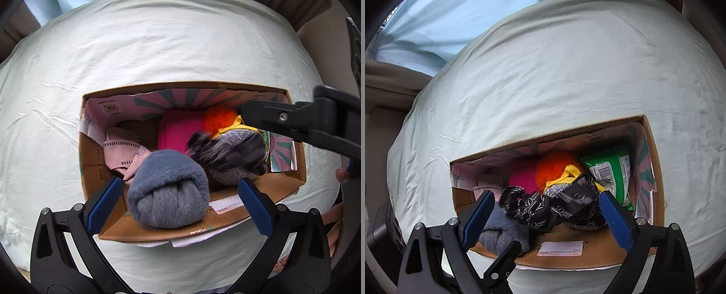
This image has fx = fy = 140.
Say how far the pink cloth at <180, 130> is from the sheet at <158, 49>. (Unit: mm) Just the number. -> 203
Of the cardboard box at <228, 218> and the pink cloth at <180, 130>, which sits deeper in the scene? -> pink cloth
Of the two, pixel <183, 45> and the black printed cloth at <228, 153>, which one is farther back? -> pixel <183, 45>
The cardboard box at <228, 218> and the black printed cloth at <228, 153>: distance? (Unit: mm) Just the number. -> 80
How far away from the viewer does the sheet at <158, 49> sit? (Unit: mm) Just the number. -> 255
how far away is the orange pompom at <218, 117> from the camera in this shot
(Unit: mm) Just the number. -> 184
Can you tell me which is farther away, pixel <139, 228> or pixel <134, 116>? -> pixel <134, 116>
